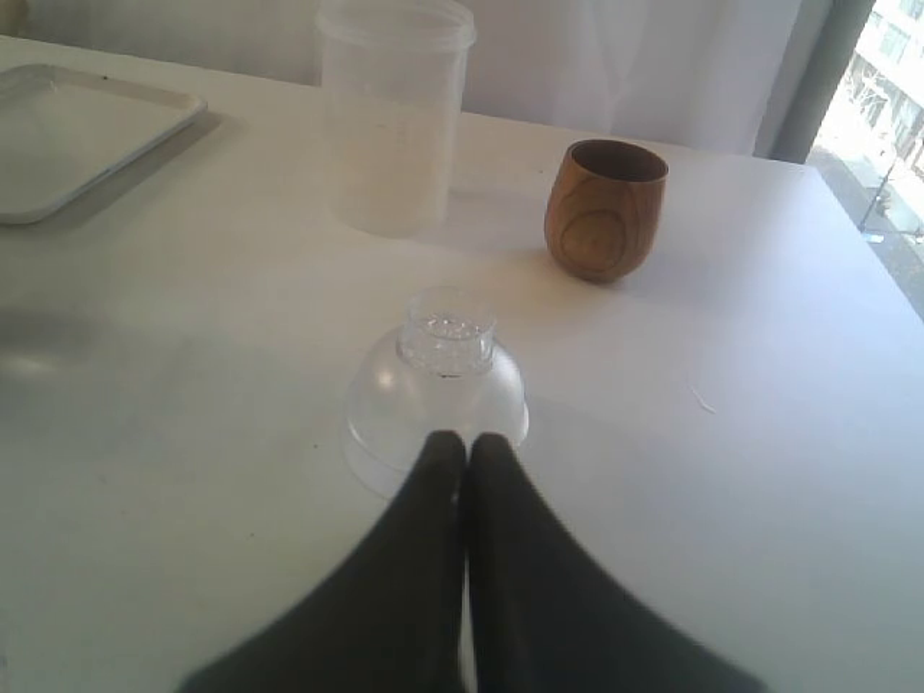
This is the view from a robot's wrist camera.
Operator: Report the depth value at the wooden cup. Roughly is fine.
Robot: approx. 44 cm
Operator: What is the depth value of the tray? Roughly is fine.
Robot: approx. 59 cm
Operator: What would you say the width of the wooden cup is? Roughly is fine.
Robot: approx. 7 cm
